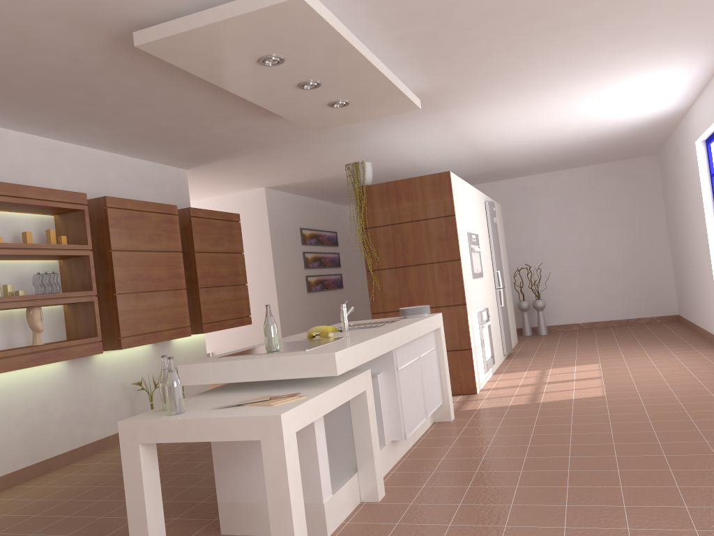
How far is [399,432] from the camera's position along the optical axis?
362 centimetres

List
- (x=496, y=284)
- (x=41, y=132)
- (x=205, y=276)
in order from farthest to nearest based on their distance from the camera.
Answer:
(x=496, y=284)
(x=205, y=276)
(x=41, y=132)

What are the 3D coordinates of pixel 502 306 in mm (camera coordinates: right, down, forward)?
(1744, 464, 7417)

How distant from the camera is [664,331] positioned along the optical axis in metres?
8.23

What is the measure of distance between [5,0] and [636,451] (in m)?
3.82

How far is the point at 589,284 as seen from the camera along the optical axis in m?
9.56

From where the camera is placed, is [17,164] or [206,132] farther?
[206,132]

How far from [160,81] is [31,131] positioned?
1.39 m

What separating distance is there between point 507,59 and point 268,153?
9.08 feet

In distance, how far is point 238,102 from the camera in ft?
14.7

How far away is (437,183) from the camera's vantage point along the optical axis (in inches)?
219

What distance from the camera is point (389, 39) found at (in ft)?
12.0

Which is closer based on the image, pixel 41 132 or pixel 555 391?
pixel 41 132

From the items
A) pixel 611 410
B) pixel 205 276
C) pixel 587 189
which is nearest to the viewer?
pixel 611 410

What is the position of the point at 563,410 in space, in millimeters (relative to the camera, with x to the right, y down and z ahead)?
(1505, 1036, 4515)

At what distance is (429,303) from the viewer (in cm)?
561

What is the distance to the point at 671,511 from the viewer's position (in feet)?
8.37

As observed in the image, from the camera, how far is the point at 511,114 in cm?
580

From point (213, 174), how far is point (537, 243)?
17.6 ft

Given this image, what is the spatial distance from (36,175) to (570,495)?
167 inches

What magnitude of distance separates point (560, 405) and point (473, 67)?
2.57 meters

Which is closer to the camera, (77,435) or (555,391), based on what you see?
(77,435)

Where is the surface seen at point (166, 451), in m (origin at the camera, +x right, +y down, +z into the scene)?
(-1.44, 1.39, 4.67)
